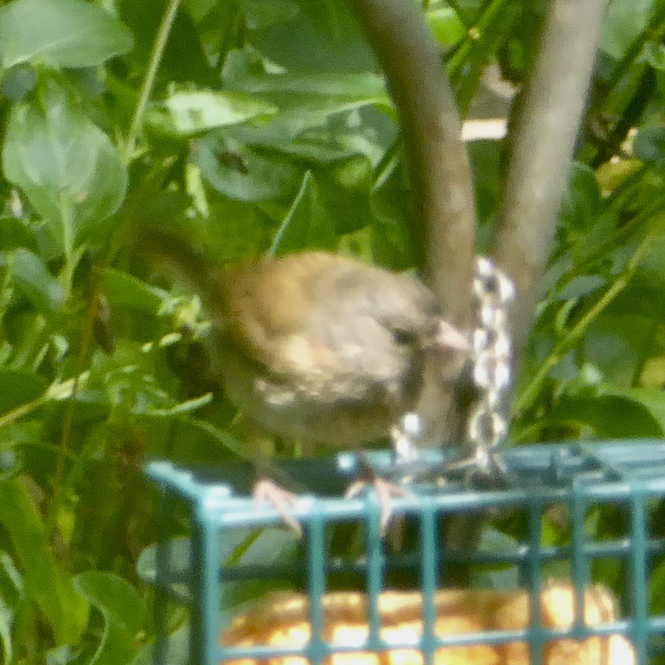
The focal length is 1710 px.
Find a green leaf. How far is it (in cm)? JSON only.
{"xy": [307, 88], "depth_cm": 71.9}
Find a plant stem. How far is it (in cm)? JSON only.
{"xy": [579, 331], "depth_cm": 75.4}
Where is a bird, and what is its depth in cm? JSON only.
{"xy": [317, 344], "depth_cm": 70.1}
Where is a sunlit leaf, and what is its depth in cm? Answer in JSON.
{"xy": [204, 112], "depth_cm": 65.4}
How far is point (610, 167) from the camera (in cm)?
84.2
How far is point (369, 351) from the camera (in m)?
0.71
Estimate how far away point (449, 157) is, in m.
0.62
